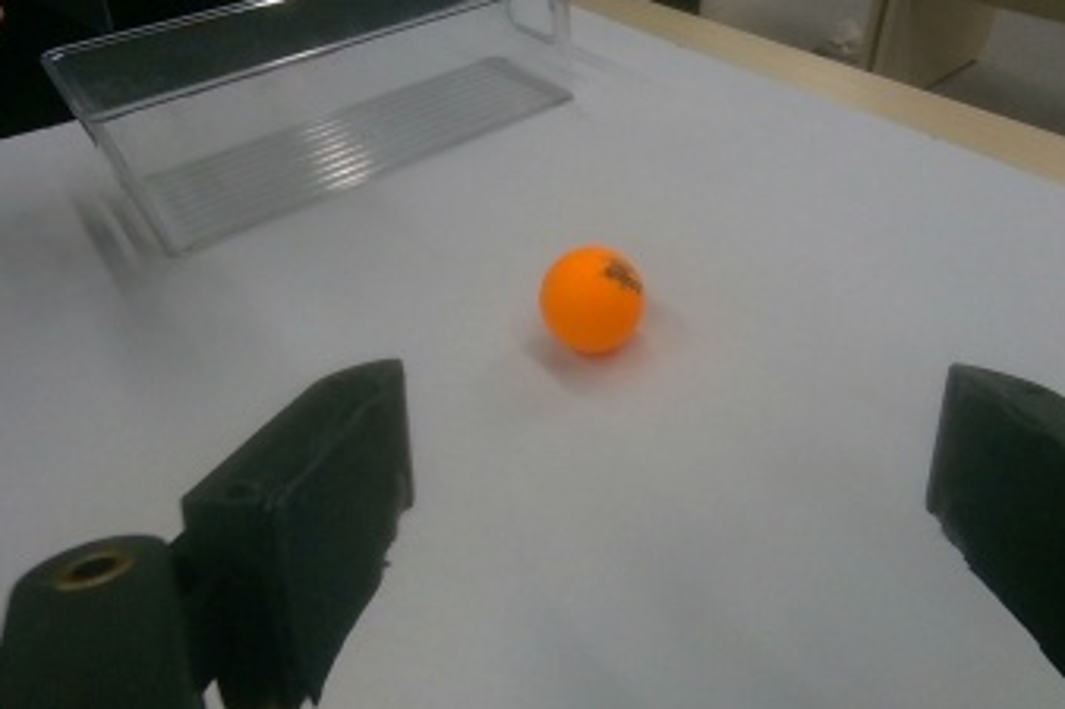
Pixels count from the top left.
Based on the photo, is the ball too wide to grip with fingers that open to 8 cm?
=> nope
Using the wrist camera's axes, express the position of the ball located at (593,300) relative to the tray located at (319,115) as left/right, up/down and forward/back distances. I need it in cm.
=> right 13.9, down 10.1 and back 9.6
